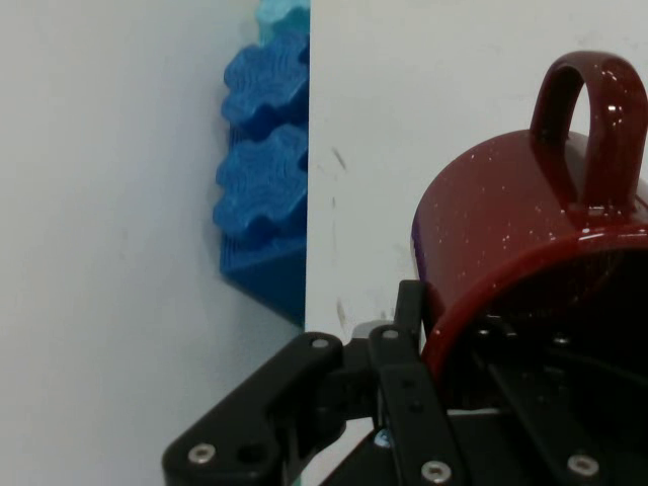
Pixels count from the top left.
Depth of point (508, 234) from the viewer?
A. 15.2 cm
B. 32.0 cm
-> A
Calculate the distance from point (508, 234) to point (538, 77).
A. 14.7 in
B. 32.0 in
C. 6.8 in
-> A
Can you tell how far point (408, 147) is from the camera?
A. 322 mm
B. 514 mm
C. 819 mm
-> B
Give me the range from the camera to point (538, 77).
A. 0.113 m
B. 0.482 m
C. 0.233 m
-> B
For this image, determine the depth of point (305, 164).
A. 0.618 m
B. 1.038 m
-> A
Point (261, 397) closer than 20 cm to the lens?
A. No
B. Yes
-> B
